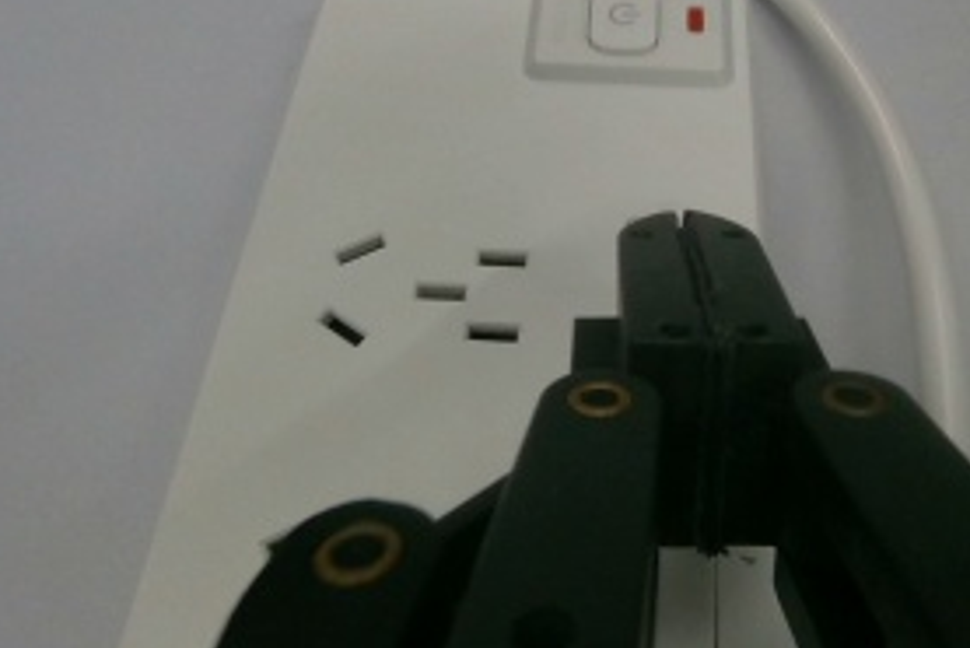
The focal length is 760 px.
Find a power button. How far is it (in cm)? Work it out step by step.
Position in the image: (628, 26)
Opposite edges: (590, 15), (656, 15)
Span in the image = 656 − 590 = 66 px
True span ≈ 1.3 cm
Depth = focal length × true span / span in the image = 760 × 1.3 / 66 = 15.0 cm
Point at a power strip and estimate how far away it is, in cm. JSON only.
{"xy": [435, 218], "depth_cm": 12.7}
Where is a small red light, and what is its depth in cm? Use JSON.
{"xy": [698, 19], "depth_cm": 14.7}
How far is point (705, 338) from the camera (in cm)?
7.9
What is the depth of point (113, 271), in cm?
15.0
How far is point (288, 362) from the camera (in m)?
0.12
